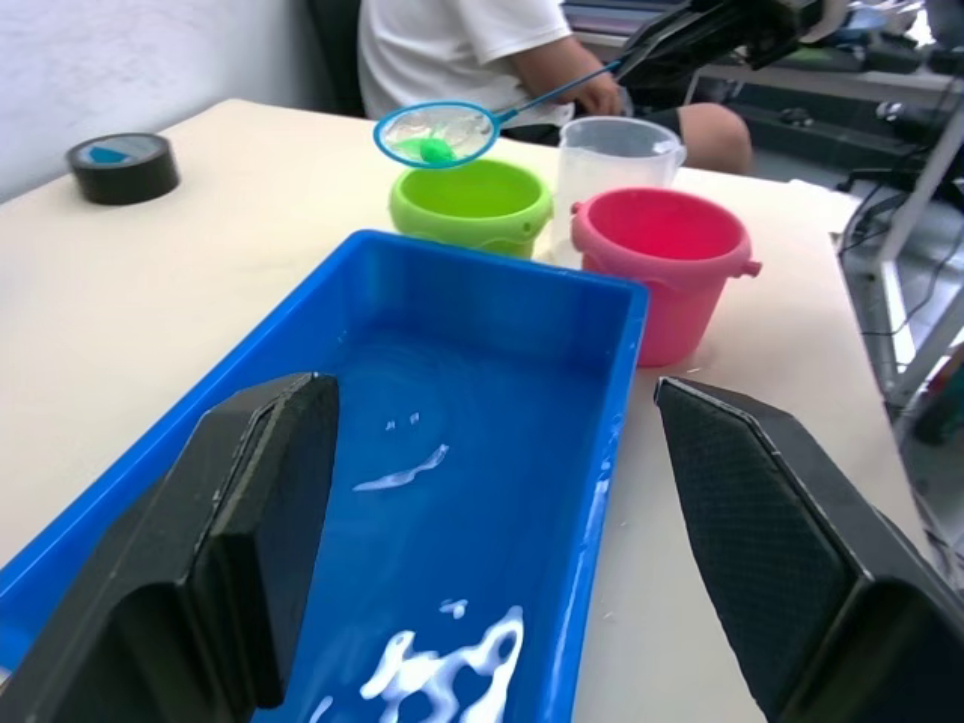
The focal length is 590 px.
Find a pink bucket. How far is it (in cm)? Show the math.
Position in the image: (630, 232)
Endpoints: (630, 188), (707, 324)
Span in pixels = √((707 − 630)² + (324 − 188)²) = 156 px
Real span ≈ 10.3 cm
Depth = focal length × real span / span in pixels = 590 × 10.3 / 156 = 39.0 cm
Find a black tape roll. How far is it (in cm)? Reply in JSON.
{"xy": [122, 169], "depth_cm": 54.2}
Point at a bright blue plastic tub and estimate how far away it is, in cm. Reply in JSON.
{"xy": [484, 368], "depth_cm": 36.6}
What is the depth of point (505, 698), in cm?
21.2
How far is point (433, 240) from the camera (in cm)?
35.9
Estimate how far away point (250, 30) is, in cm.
84.9
